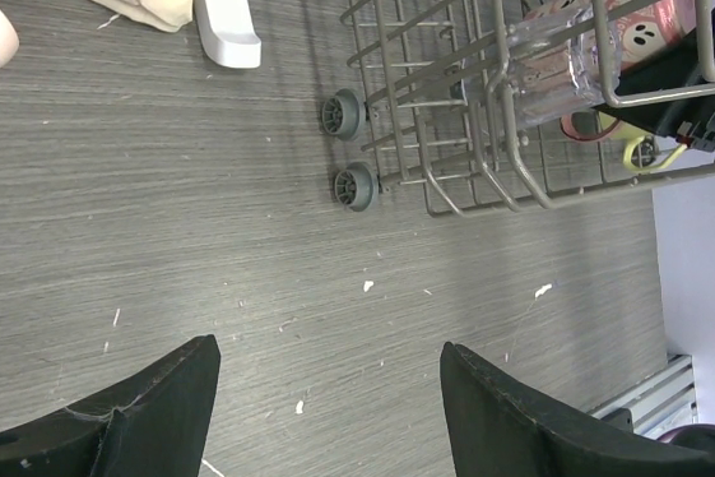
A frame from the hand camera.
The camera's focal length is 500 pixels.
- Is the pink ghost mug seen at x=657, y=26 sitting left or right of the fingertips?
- Right
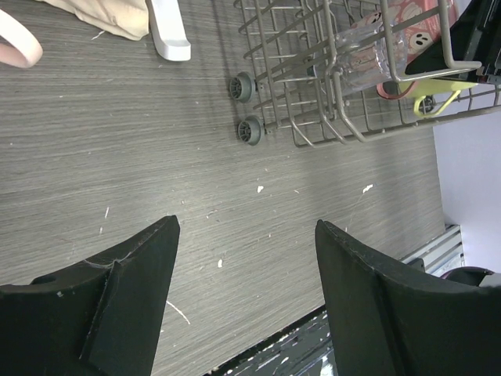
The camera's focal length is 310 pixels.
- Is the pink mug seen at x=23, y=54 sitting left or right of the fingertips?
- Left
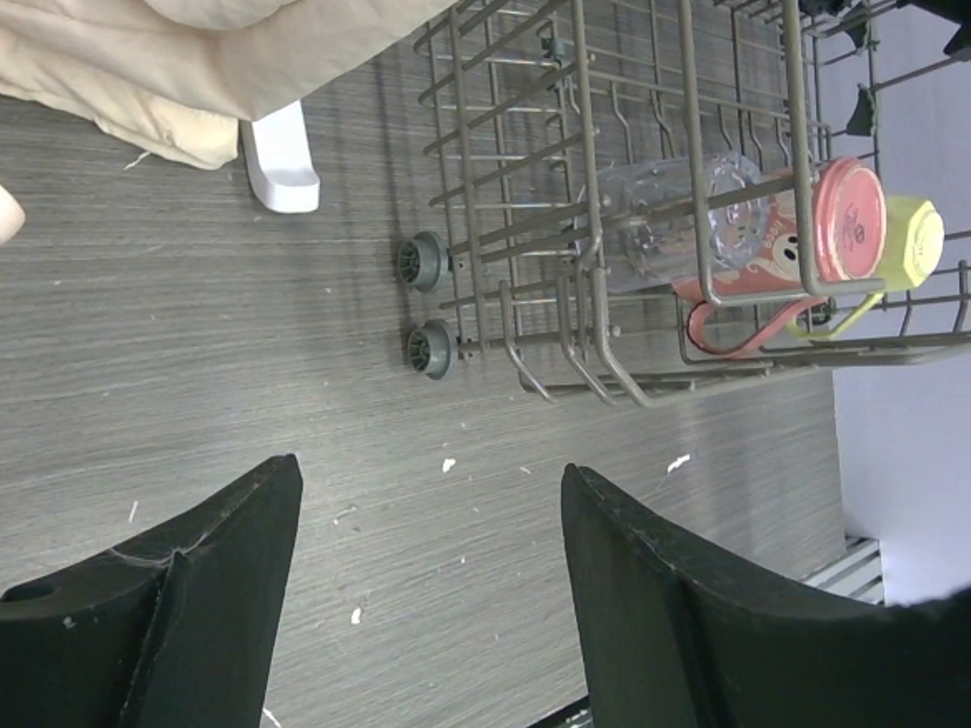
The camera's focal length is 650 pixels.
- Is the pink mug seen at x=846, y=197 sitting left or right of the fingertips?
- Right
